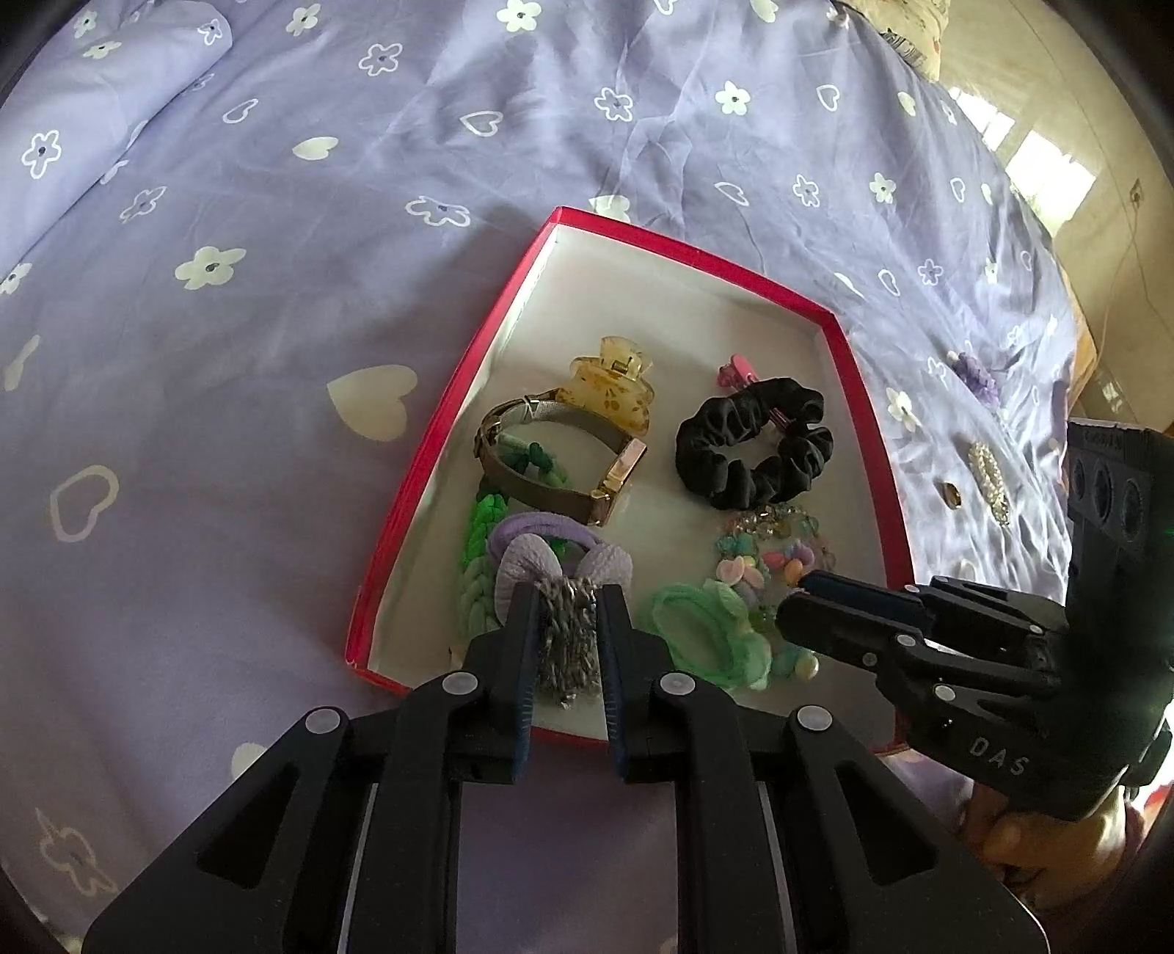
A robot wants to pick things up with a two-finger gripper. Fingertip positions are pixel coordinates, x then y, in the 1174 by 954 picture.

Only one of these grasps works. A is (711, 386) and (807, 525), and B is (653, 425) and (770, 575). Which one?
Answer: A

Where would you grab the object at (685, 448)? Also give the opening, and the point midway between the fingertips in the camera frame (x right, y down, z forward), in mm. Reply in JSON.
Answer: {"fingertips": [[704, 392], [809, 522]], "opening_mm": 80, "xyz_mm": [89, -13, 197]}

